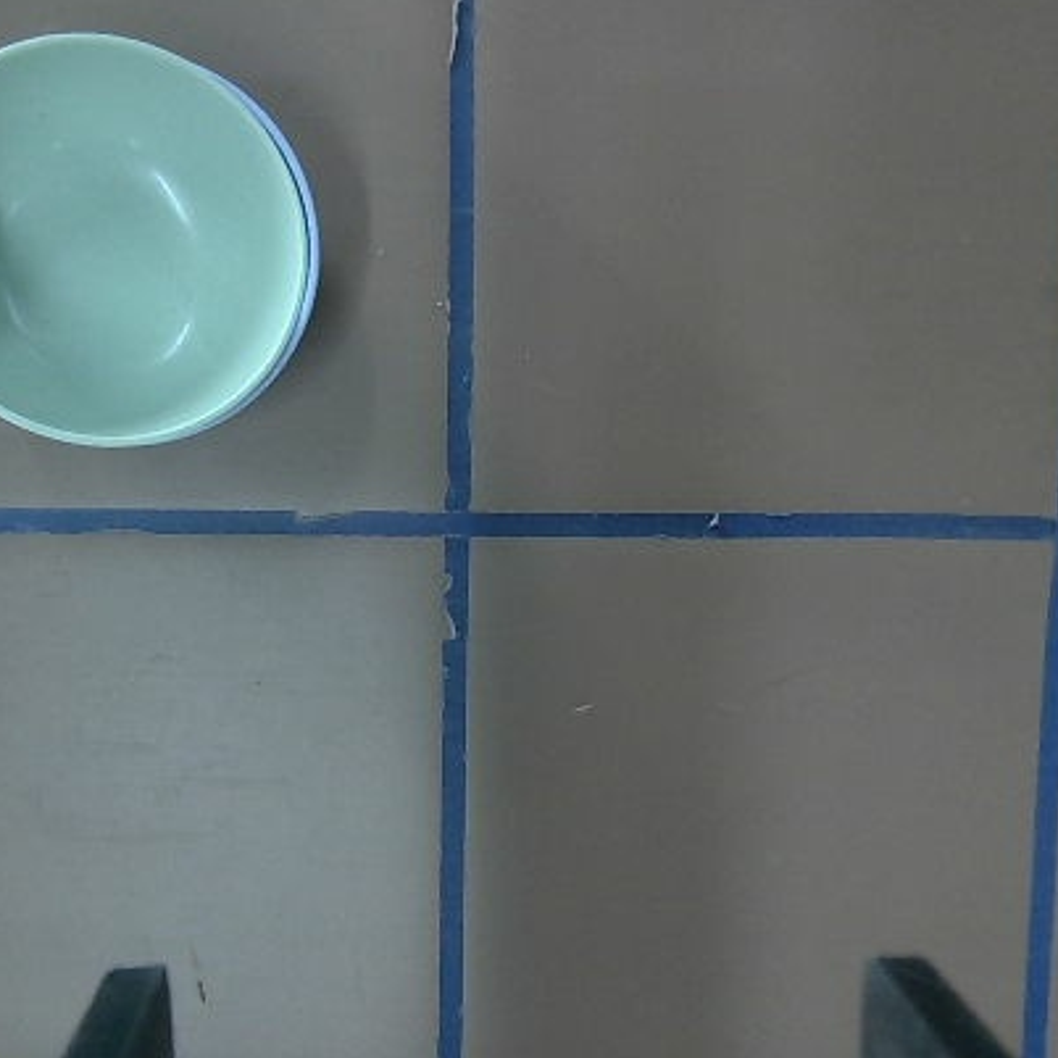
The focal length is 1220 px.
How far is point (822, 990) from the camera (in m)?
0.498
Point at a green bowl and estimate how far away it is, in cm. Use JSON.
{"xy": [82, 243], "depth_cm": 46.1}
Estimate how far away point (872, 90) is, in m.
0.466
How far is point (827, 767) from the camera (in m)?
0.490
